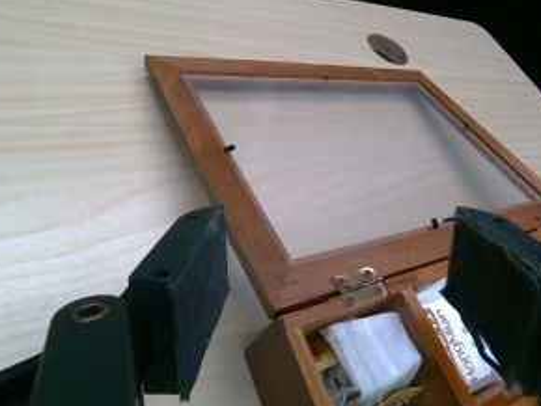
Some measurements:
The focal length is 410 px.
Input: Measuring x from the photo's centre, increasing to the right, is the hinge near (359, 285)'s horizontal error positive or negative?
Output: Positive
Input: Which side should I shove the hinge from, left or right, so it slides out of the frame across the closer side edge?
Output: Left
